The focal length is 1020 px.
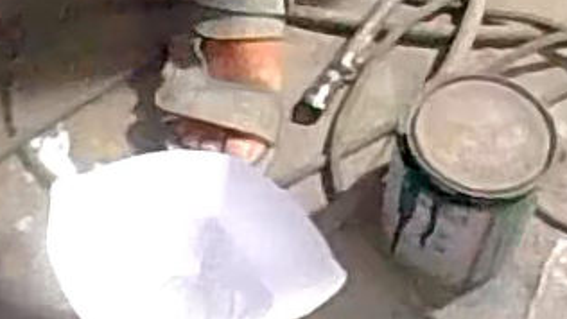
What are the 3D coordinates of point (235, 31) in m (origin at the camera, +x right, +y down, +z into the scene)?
(-0.038, -0.102, 0.808)

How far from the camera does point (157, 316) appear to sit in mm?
508

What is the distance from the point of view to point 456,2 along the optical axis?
2.910ft

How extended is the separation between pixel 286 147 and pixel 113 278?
1.139 feet

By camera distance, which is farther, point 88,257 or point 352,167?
point 352,167

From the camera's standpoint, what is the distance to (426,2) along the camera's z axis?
884mm

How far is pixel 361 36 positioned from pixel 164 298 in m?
0.41

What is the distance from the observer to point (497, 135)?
2.279 feet

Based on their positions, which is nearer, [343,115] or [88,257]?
[88,257]

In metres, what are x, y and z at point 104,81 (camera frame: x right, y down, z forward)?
(-0.150, -0.066, 0.856)

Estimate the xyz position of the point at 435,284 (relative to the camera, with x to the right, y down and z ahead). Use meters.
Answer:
(0.114, 0.094, 0.780)

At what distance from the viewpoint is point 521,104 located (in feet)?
2.34

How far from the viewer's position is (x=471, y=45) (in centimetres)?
86.4

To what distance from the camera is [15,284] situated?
78.3 centimetres

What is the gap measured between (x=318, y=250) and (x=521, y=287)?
12.99 inches

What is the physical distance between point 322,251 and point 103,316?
0.11 m

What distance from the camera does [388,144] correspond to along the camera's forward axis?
2.758 ft

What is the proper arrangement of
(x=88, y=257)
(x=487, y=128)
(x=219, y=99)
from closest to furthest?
(x=88, y=257) < (x=487, y=128) < (x=219, y=99)

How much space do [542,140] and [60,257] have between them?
0.35 metres

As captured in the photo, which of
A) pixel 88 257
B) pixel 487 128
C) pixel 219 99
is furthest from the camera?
pixel 219 99

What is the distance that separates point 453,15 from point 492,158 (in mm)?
236

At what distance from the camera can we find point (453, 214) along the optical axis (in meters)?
0.67
